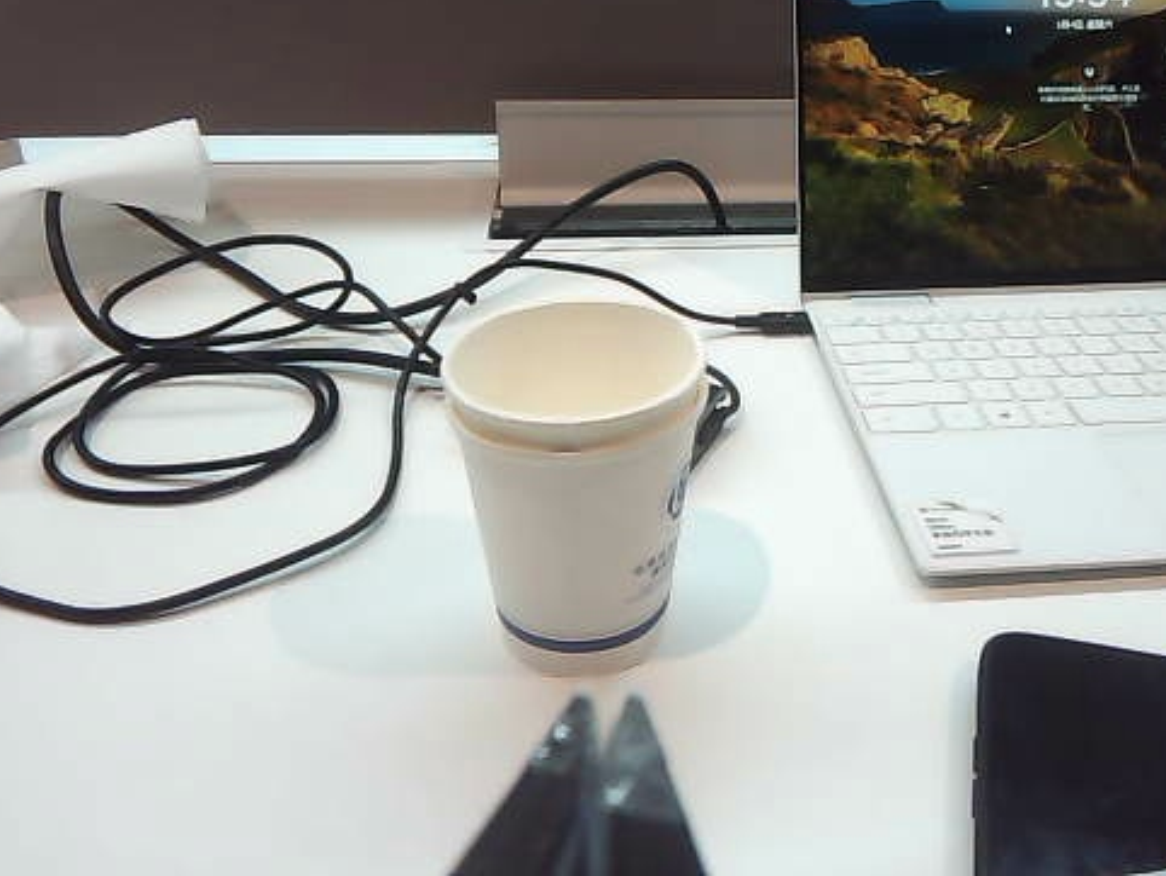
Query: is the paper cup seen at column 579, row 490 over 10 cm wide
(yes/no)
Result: No.
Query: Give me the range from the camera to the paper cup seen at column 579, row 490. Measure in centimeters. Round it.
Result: Approximately 29 cm.
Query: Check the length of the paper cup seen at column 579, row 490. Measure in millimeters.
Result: Approximately 104 mm.
